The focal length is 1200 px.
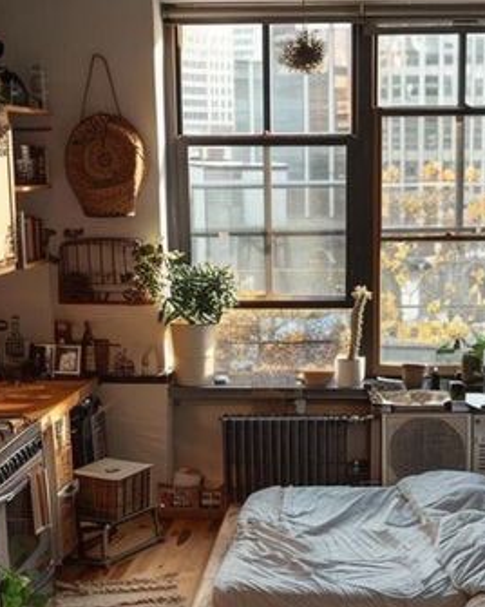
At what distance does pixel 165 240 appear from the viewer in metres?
7.02

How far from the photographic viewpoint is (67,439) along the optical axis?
6.17 meters

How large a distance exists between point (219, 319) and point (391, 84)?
1642 millimetres

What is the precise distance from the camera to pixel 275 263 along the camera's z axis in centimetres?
707

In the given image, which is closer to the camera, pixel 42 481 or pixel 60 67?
pixel 42 481

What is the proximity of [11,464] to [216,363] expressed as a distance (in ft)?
7.27

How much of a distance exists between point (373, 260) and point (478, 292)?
642 mm

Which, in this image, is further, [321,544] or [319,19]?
[319,19]

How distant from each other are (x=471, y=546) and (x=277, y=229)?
2.73 metres

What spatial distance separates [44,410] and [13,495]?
787mm

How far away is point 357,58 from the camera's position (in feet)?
22.6

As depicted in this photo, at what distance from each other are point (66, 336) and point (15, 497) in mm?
1897

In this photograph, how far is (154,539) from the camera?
655 cm

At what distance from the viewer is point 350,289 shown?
7032 millimetres

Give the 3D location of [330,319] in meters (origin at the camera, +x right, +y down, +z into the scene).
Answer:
(0.52, 0.10, 7.06)

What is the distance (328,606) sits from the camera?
4.72 meters

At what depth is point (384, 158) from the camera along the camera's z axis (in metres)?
6.91

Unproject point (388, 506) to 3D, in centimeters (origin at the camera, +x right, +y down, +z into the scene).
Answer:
(71, 99, 577)

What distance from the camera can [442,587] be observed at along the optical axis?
185 inches

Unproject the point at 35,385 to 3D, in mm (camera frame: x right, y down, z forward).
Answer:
(-1115, 445, 6563)

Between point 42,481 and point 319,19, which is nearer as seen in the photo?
point 42,481
